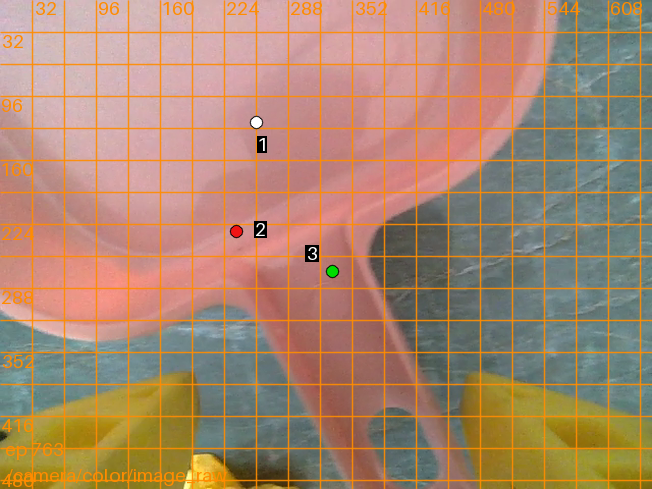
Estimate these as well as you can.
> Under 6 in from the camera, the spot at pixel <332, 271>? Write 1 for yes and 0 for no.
1
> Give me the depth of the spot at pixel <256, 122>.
That's 4.1 in.
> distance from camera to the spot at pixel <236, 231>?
It's roughly 4.5 in from the lens.
